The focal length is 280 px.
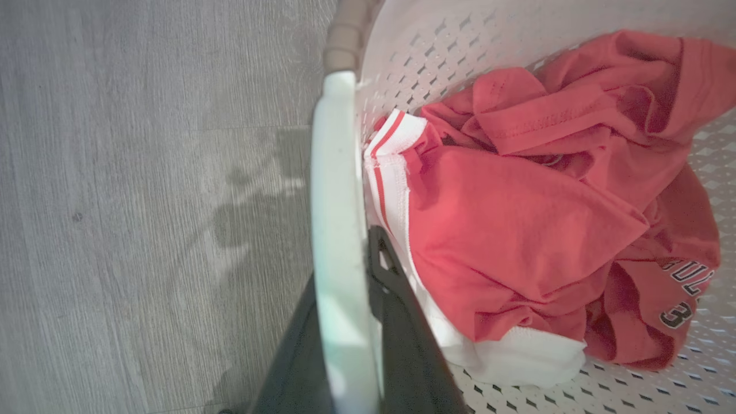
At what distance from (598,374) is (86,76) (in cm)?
50.2

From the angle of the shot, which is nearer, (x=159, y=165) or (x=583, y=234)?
(x=583, y=234)

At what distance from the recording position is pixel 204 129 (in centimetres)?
29.5

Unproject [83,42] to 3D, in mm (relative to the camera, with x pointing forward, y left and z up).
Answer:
(274, 293, 162)

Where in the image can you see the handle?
[338, 172]

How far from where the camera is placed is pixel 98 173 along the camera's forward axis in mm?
281

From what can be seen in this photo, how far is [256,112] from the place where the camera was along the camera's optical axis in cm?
30.4

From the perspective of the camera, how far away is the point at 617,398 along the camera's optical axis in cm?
15.1

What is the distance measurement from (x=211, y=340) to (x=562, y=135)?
374mm

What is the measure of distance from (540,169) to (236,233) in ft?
0.94

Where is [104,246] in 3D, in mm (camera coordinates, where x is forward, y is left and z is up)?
(287, 275, -51)

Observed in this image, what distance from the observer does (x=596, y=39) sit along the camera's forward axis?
155 mm

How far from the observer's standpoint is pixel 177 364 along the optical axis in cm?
30.5

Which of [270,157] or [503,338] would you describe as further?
[270,157]

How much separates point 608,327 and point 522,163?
0.12m

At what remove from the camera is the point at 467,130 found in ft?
0.55

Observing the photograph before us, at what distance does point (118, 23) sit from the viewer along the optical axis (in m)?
0.28
